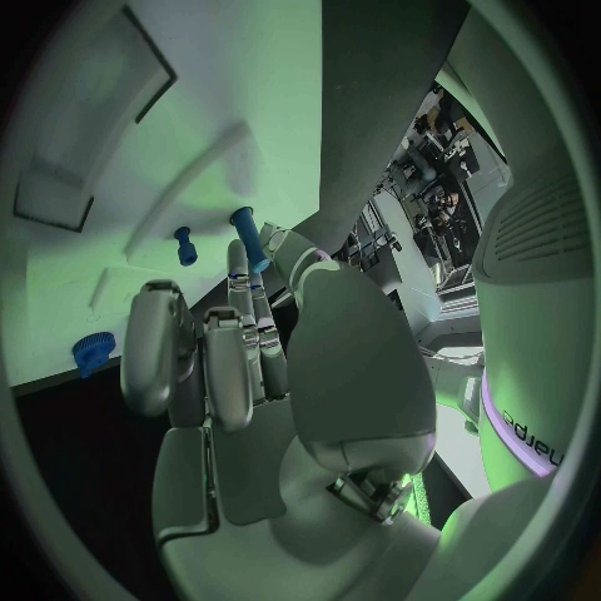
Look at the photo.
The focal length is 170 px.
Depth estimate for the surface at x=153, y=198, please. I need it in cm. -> Around 7.0 cm
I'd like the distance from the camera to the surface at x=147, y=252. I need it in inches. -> Around 3.6 in
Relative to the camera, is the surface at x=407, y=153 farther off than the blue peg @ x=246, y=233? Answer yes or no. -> Yes
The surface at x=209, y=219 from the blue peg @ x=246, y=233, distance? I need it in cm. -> Around 3.0 cm
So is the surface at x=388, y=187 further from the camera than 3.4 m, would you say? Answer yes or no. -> No
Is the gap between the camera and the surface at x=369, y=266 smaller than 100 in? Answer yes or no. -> Yes
